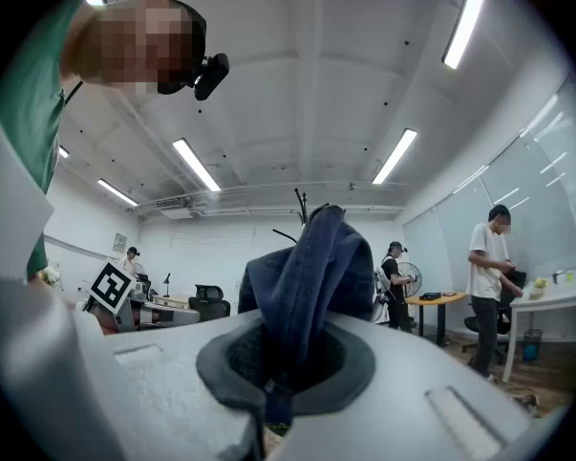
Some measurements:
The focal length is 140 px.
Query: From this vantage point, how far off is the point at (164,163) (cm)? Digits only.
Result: 257.1
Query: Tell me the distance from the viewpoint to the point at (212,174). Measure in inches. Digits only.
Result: 131.6
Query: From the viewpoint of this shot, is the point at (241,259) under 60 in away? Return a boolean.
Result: False
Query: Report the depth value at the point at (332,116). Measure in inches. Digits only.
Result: 87.0
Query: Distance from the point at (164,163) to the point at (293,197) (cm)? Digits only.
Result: 330.9
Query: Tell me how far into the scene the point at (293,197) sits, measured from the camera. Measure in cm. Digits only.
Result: 378.6
